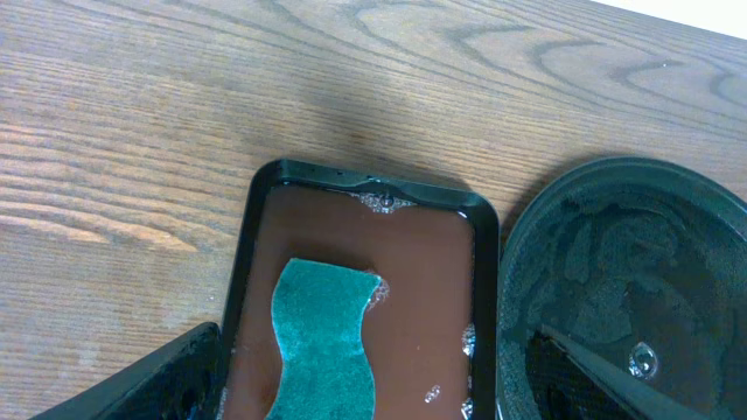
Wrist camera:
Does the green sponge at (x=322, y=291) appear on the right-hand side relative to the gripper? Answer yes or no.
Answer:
No.
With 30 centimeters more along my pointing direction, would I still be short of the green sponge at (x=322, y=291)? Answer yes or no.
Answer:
No.
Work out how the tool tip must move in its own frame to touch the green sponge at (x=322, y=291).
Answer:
Left by 3.7 centimeters; down by 9.2 centimeters; forward by 13.9 centimeters.
